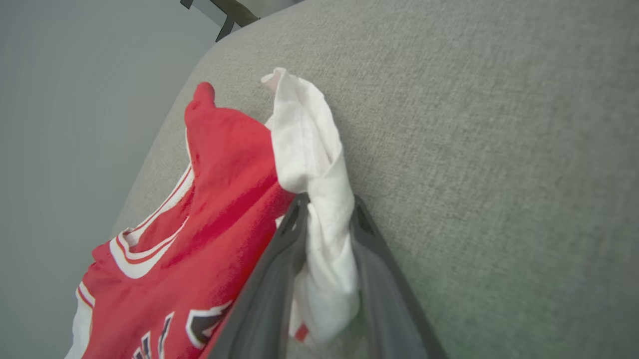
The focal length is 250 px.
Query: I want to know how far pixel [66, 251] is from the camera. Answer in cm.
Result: 50.2 cm
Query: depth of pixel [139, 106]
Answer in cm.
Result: 52.0 cm
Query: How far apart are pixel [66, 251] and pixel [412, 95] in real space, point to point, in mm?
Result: 729 mm
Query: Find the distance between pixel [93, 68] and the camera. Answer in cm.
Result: 45.1 cm
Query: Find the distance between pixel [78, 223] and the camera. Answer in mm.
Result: 504 mm
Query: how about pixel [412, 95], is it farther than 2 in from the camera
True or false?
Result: true
